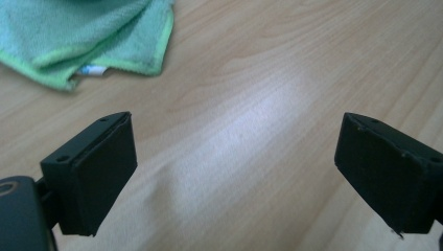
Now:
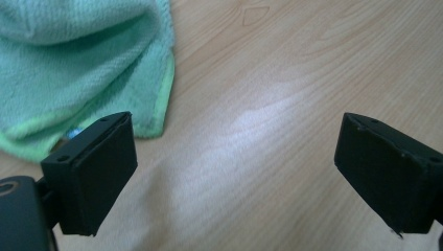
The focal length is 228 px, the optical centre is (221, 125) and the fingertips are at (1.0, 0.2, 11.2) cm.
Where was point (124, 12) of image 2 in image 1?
out of view
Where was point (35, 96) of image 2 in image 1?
[56, 33]
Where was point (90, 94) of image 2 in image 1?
[101, 35]
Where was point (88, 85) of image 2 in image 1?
[100, 27]
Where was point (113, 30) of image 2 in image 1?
out of view
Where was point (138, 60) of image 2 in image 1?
[142, 12]
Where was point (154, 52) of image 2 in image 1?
[155, 6]
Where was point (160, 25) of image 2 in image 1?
out of view
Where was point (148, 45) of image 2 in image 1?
[151, 0]
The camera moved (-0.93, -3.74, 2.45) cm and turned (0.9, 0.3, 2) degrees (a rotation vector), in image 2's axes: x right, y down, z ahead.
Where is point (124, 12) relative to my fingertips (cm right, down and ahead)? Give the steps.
Match in image 1: out of view, so can't triangulate
Estimated depth ~ 12.6 cm
Right of the camera ~ -5.4 cm
Down from the camera ~ -6.4 cm
From the fingertips = (right, down, depth) - fingertips = (-5.4, -6.4, 12.6) - (1.0, 0.2, 11.2) = (-6.4, -6.6, 1.4) cm
Would closing now pinch that exact spot? no
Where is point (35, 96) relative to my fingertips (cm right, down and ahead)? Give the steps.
Match in image 1: (56, 33)
Lens distortion: small
With the camera's turn undone = (56, 33) rotated by (-0.9, -0.3, -2) degrees = (52, 43)
Shift in y = 43 - 96 = -53 px
Pixels from centre = 43 - 125 = -82 px
Depth = (focal length * move down - pixels from centre * move ahead) / shift = (228 * (-3.74) - (-82) * 2.45) / (-53) = (-852.72 - (-200.9)) / (-53) = -651.82 / (-53) = 12.3 cm
Right of the camera ~ -10.2 cm
Down from the camera ~ -1.6 cm
From the fingertips = (right, down, depth) - fingertips = (-10.2, -1.6, 12.3) - (1.0, 0.2, 11.2) = (-11.2, -1.8, 1.1) cm
Would closing now pinch that exact spot? no
